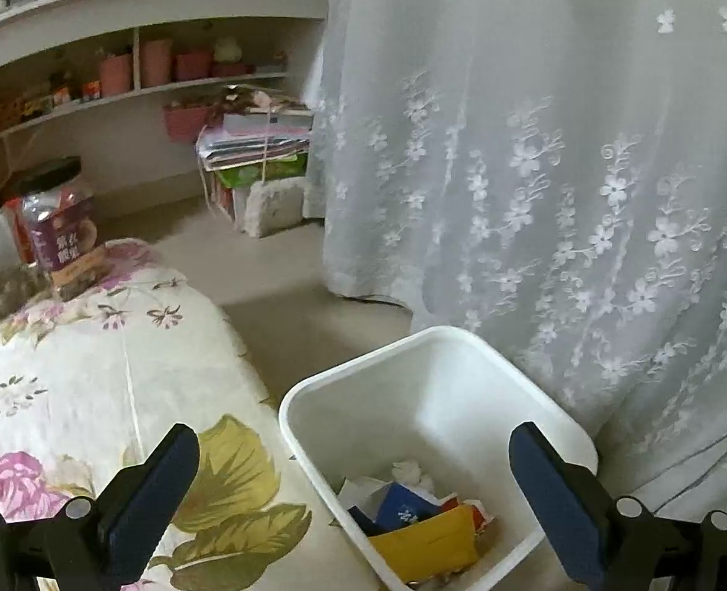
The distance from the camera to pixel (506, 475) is 390 millimetres.
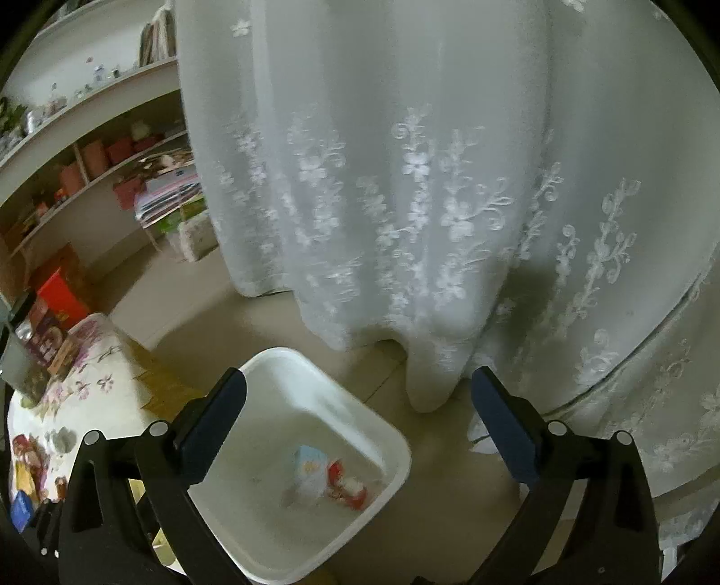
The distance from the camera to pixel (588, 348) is 177 millimetres.
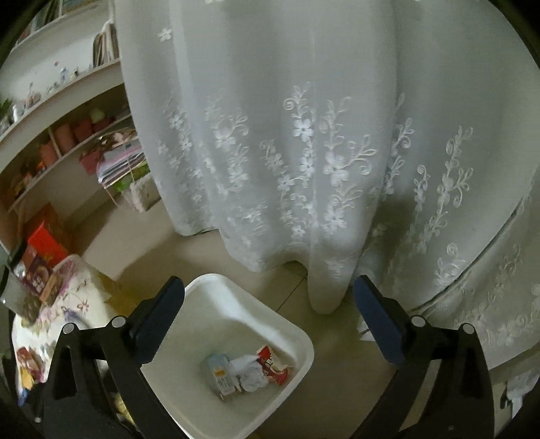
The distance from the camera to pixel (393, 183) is 284 millimetres.
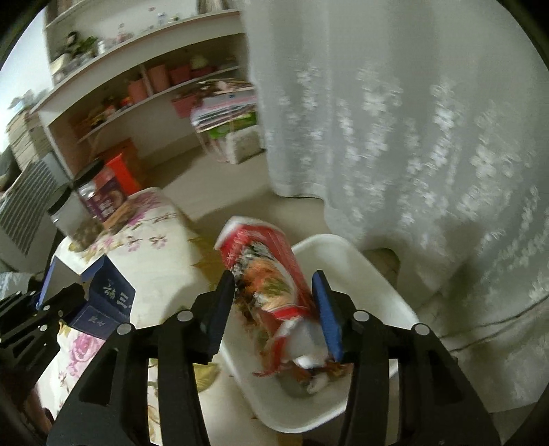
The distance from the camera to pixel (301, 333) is 94 millimetres.
